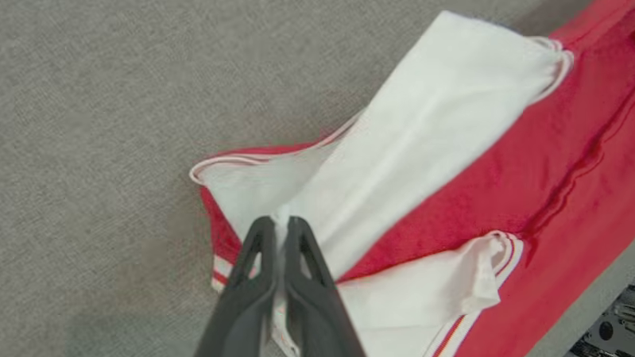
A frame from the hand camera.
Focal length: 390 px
the camera and the spot at pixel column 179, row 286 less than 9.3 inches apart?
(A) No
(B) Yes
B
Okay, how far behind the spot at pixel column 485, row 93 does the spot at pixel column 187, row 1 sit?
(A) 1.3 inches
(B) 0.6 inches
(C) 0.3 inches
(D) 2.8 inches
D
distance from camera to the spot at pixel column 452, row 211?
(A) 9.5 inches
(B) 5.1 inches
A
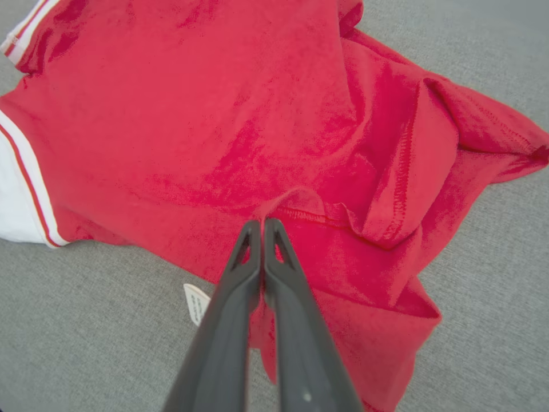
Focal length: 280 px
the camera and the spot at pixel column 520, row 161 less than 10 inches apart?
(A) Yes
(B) No
A
distance from camera to the spot at pixel column 449, row 269?
(A) 2.2 inches
(B) 7.2 inches
(C) 1.2 inches
(D) 4.0 inches
B
